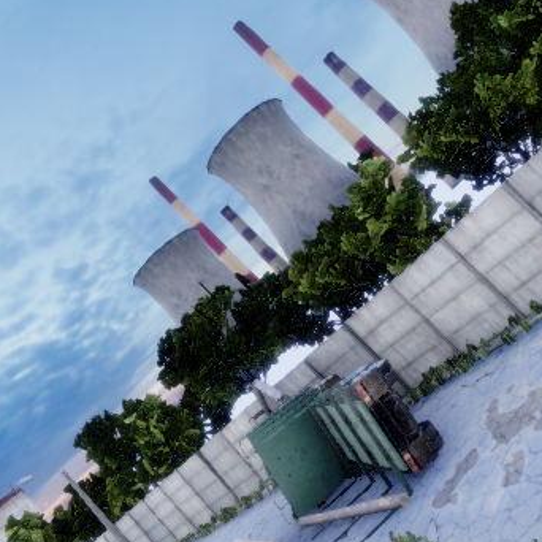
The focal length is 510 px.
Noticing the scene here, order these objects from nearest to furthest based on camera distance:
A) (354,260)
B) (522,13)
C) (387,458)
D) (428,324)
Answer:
(387,458) < (522,13) < (428,324) < (354,260)

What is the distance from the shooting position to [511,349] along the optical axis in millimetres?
15514

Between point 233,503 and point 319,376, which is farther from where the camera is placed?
point 233,503

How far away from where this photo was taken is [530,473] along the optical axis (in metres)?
10.2

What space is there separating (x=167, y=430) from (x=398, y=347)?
21.7 meters

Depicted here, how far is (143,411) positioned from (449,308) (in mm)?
25228

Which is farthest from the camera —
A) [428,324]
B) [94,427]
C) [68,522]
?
[68,522]

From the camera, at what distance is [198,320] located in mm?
31627

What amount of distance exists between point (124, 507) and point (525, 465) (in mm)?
44833

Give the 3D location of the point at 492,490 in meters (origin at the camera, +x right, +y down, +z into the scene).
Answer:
(4.65, 4.51, 10.85)

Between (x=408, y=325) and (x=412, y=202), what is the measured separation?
15.2ft

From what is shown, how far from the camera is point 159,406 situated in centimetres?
3686

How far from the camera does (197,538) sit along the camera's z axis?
32602 mm

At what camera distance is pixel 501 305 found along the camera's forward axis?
16671 mm

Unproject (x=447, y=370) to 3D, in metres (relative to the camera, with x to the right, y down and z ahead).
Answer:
(6.30, 3.41, 18.05)

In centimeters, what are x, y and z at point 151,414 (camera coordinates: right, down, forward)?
(-789, 937, 3587)

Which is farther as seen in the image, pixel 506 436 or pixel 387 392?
pixel 387 392

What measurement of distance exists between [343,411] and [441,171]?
981 cm

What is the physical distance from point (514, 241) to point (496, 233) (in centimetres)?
57

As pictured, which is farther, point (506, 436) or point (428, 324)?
point (428, 324)

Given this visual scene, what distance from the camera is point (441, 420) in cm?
1578

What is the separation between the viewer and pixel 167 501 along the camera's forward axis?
34466 mm

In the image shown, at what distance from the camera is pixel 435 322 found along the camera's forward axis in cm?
1831
